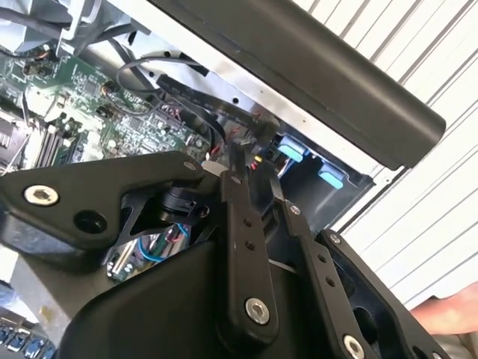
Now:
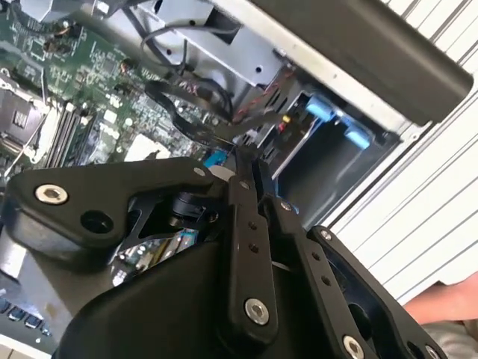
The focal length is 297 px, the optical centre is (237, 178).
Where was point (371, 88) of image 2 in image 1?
[341, 133]
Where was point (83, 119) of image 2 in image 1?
[65, 141]
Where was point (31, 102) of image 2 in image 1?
[14, 123]
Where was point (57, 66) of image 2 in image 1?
[39, 88]
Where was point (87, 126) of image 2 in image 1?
[70, 147]
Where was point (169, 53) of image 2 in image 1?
[151, 75]
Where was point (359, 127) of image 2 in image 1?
[332, 167]
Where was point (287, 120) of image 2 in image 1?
[259, 160]
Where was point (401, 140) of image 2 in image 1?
[374, 183]
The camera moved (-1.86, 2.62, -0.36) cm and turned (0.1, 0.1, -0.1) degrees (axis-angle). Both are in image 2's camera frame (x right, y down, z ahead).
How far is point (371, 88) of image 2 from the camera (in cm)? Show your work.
Match in image 1: (341, 133)
Lens distortion: small
Without the rotation = (341, 133) rotated by (-0.1, -0.1, 0.1) degrees = (340, 134)
Disparity in y = 134 − 88 = 46 px
Pixels from centre = 134 − 178 = -44 px
Depth = (focal length × move down − pixels from centre × move ahead) / disparity = (297 × 2.62 − (-44) × (-0.36)) / 46 = (778.14 − 15.84) / 46 = 762.3 / 46 = 16.6 cm
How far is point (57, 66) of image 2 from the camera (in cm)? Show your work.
Match in image 1: (39, 88)
Lens distortion: small
Without the rotation = (39, 88) rotated by (-0.1, -0.1, 0.1) degrees = (39, 88)
Disparity in y = 88 − 66 = 22 px
Pixels from centre = 88 − 178 = -90 px
Depth = (focal length × move down − pixels from centre × move ahead) / disparity = (297 × 2.62 − (-90) × (-0.36)) / 22 = (778.14 − 32.4) / 22 = 745.74 / 22 = 33.9 cm
